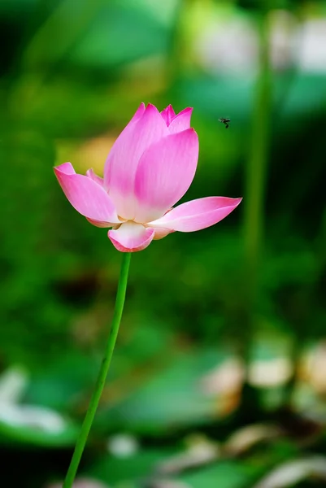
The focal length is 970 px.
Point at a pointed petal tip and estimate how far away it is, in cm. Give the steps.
Pixel: (197, 214)
Edge pixels: (151, 226), (241, 201)
Apparent size = sqrt((241 - 151)^2 + (226 - 201)^2) = 93 px
Physical size ≈ 8.3 cm
Distance from the camera = focal length * physical size / apparent size = 970 * 8.3 / 93 = 86.6 cm
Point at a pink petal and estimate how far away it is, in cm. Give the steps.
Pixel: (131, 157)
Edge pixels: (117, 211), (150, 105)
Apparent size = sqrt((150 - 117)^2 + (211 - 105)^2) = 111 px
Physical size ≈ 10.1 cm
Distance from the camera = focal length * physical size / apparent size = 970 * 10.1 / 111 = 88.3 cm
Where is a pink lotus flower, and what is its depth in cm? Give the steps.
Pixel: (145, 183)
Edge pixels: (84, 215), (197, 154)
Apparent size = sqrt((197 - 84)^2 + (215 - 154)^2) = 128 px
Physical size ≈ 11.6 cm
Distance from the camera = focal length * physical size / apparent size = 970 * 11.6 / 128 = 87.9 cm
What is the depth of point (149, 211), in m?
0.878
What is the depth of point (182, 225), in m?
0.869
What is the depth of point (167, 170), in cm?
85.4
